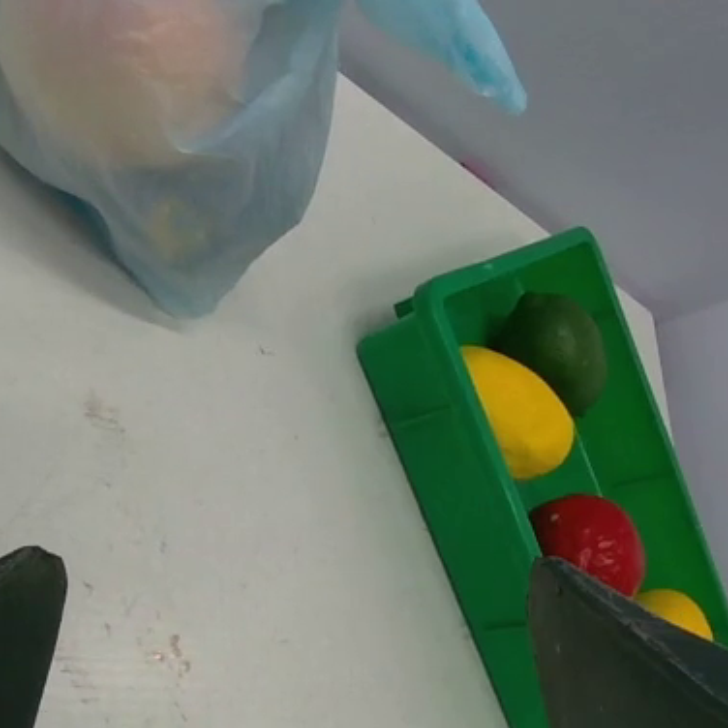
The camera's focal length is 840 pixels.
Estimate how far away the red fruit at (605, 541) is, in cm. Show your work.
Physical size ≈ 6.9 cm
Edge pixels: (538, 508), (644, 561)
Apparent size = √((644 - 538)² + (561 - 508)²) = 119 px
Depth = focal length · physical size / apparent size = 840 · 6.9 / 119 = 48.7 cm
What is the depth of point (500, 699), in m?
0.48
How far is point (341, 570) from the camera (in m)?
0.41
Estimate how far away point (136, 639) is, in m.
0.31
